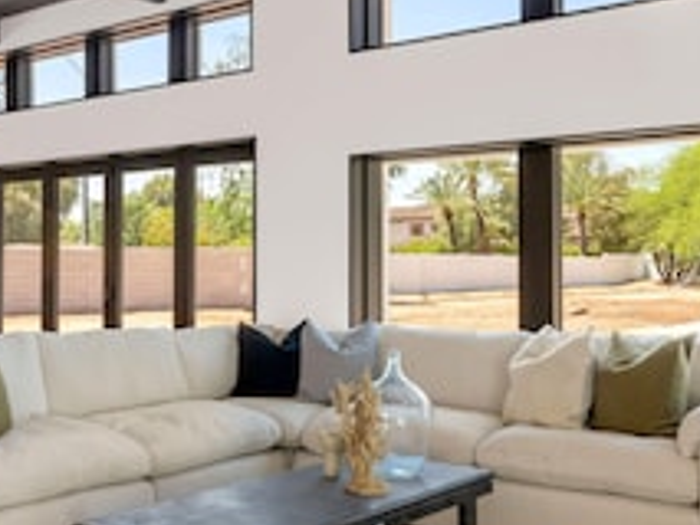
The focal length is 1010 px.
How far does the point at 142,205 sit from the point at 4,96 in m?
1.84

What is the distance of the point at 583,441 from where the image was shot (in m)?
4.44

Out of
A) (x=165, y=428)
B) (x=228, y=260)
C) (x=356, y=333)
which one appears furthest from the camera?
(x=228, y=260)

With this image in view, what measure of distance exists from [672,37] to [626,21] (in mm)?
240

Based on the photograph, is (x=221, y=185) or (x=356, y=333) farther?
(x=221, y=185)

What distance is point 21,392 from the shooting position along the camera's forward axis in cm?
443

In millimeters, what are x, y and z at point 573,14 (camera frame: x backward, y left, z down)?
(-5397, -1065, -1234)

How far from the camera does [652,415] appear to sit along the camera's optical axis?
453 centimetres

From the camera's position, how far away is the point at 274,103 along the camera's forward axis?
6.34 m

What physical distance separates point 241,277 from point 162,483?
2415 millimetres

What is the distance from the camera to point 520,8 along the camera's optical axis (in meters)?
5.61

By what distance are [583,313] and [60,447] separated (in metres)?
2.91

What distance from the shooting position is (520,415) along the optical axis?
16.0 ft

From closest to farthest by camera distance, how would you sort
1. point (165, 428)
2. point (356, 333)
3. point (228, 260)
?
point (165, 428)
point (356, 333)
point (228, 260)

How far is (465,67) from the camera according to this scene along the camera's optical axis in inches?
224

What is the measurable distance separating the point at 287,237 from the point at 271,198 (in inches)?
11.1

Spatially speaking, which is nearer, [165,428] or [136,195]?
[165,428]

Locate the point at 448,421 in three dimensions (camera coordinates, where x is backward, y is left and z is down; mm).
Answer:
(-4876, -430, 752)

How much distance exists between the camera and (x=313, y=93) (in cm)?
618

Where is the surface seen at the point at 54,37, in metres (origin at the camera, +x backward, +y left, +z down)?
(-7.60, 2.31, -1.75)

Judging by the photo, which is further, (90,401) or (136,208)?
(136,208)

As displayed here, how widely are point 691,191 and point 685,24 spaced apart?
79 cm

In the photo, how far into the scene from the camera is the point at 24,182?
7.81m
